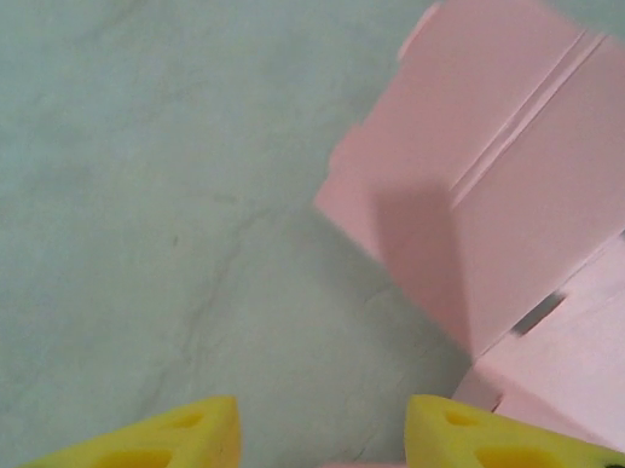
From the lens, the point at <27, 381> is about 16.2 centimetres away.
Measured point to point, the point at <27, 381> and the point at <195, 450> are 12.6 centimetres apart.
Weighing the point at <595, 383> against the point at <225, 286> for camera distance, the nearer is the point at <595, 383>.
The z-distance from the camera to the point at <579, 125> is 11.8 centimetres.
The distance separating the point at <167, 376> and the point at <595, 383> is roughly 14.7 centimetres.
